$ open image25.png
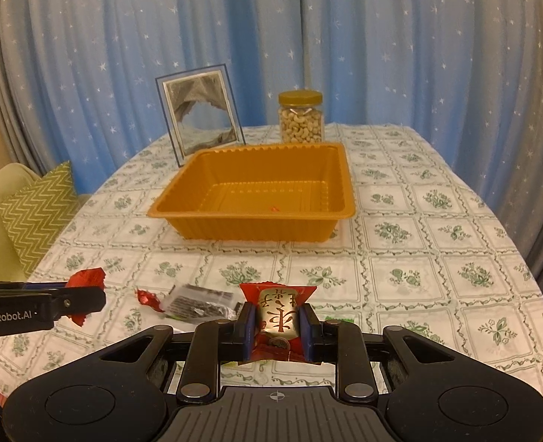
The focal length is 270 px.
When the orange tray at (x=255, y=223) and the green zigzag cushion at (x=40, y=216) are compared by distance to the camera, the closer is the orange tray.
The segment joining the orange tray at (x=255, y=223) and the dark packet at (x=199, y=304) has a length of 12.2 cm.
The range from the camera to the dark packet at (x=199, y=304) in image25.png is 27.4 cm.
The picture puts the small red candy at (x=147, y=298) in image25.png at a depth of 28.6 cm.
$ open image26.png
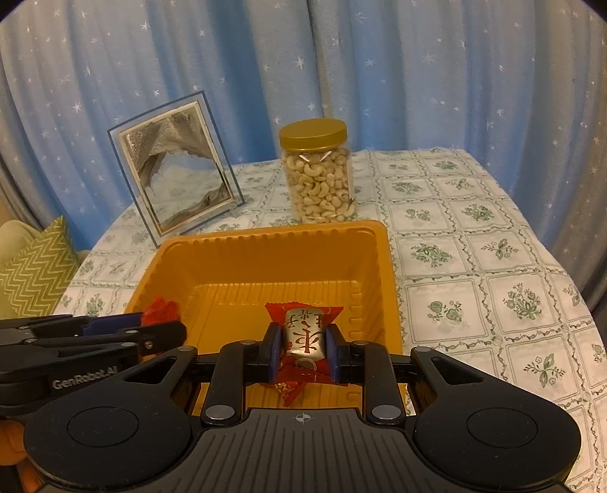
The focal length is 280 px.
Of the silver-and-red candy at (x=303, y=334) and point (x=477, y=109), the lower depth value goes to the silver-and-red candy at (x=303, y=334).
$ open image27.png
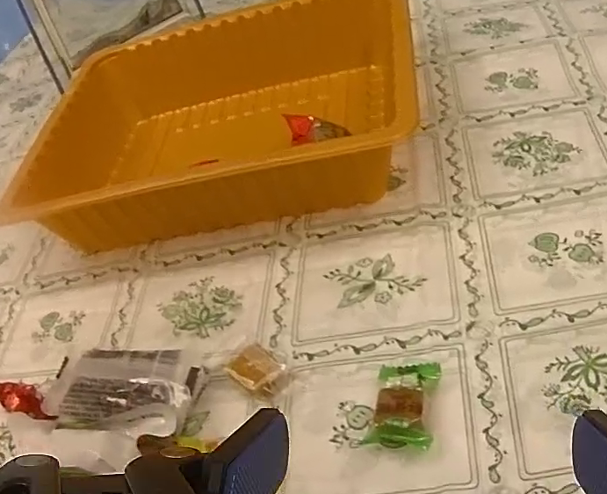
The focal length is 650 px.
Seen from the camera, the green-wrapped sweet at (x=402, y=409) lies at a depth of 26.0 cm.
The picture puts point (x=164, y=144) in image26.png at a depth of 38.5 cm.
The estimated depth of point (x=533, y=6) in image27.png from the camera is 50.9 cm.
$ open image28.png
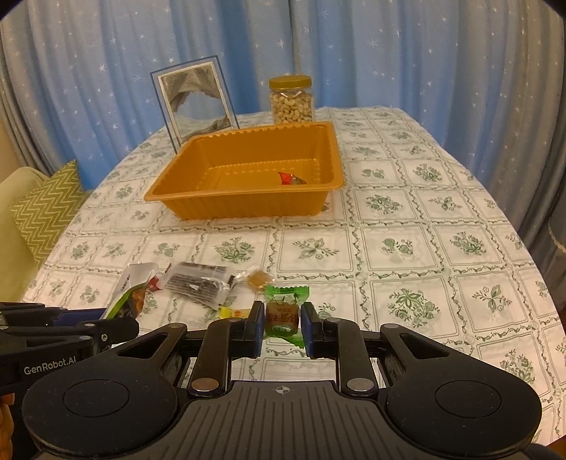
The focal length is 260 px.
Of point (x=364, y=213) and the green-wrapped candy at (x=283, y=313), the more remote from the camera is point (x=364, y=213).
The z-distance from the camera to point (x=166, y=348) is 7.1 cm.
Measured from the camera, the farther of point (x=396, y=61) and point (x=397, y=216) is point (x=396, y=61).
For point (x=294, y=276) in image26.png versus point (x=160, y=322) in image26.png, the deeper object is point (x=294, y=276) in image26.png.
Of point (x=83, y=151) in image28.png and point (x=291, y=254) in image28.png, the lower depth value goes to point (x=291, y=254) in image28.png.
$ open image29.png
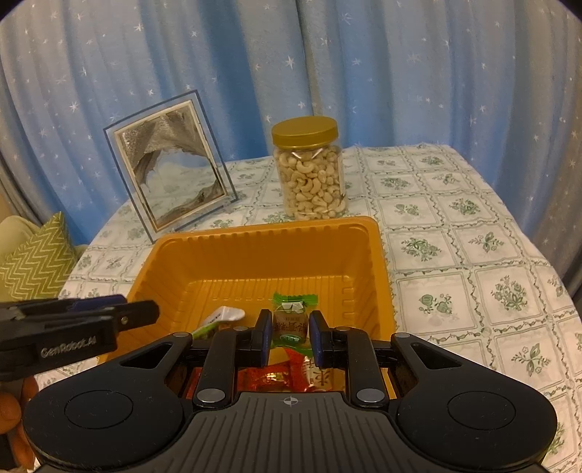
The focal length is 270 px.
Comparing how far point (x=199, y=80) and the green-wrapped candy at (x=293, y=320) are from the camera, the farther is point (x=199, y=80).
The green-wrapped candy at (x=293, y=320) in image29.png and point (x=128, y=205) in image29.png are 61.4 cm apart.
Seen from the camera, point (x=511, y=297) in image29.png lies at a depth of 23.5 cm.
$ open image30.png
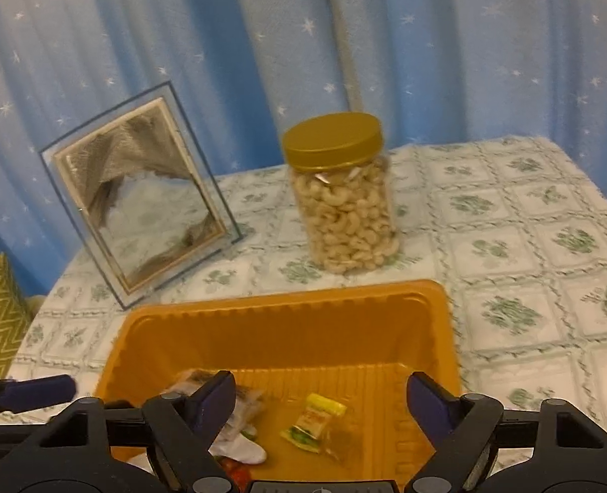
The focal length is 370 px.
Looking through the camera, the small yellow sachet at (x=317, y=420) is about 24.7 cm away.
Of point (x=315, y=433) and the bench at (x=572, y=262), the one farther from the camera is the bench at (x=572, y=262).
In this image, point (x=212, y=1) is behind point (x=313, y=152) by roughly 21.5 cm.
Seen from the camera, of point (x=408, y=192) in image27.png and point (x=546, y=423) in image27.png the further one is point (x=408, y=192) in image27.png.
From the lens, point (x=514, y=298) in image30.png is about 29.3 cm away.
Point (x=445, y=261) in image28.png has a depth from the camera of 26.5 cm.
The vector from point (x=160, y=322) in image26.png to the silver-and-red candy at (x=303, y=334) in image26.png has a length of 9.9 cm.
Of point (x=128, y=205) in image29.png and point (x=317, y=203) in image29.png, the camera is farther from point (x=128, y=205) in image29.png.
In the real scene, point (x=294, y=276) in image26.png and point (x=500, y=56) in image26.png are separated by 72.6 cm, point to point.
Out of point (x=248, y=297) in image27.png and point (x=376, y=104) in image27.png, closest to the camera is point (x=248, y=297) in image27.png.
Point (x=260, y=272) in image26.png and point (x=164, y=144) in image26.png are 26.8 cm apart.
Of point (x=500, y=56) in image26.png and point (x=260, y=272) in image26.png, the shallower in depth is point (x=260, y=272) in image26.png.
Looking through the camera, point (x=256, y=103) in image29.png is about 60.3 cm away.
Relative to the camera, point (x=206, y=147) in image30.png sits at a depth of 65.8 cm.
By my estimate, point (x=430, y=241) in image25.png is 34.0 cm from the camera.
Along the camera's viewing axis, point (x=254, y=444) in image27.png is 11.0 cm out.
